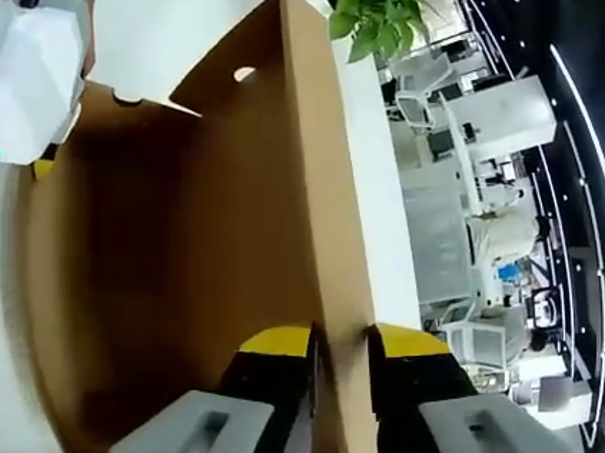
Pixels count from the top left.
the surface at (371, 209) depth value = 75 cm
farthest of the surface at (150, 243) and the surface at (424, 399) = The surface at (150, 243)
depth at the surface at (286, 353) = 9 cm
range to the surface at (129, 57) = 29 cm
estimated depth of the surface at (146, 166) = 27 cm
